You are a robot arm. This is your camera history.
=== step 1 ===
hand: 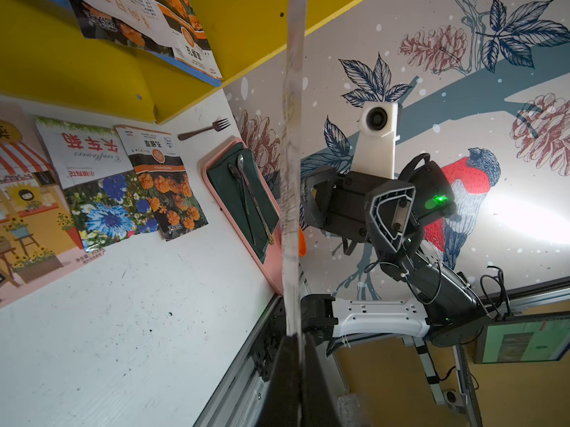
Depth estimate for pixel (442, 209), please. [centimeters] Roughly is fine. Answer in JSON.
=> {"result_cm": 30}
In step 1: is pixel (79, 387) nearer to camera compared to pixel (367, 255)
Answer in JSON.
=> {"result": true}
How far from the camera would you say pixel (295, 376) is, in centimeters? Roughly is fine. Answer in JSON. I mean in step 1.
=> {"result_cm": 7}
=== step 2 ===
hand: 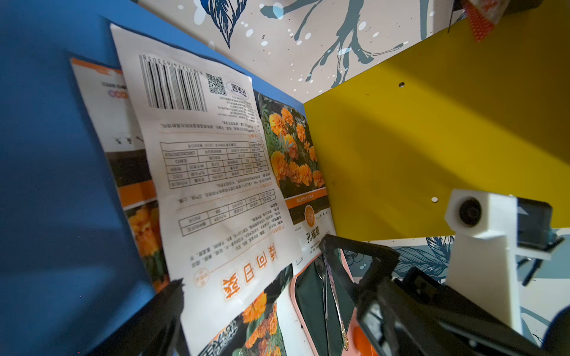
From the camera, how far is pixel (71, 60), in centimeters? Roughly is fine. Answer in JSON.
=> {"result_cm": 9}
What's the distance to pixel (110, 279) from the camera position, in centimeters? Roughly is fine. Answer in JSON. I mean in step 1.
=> {"result_cm": 29}
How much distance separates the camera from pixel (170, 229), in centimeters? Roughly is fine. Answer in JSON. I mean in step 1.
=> {"result_cm": 38}
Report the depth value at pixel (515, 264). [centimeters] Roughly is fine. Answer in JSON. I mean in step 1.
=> {"result_cm": 67}
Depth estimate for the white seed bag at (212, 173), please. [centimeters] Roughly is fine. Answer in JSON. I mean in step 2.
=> {"result_cm": 14}
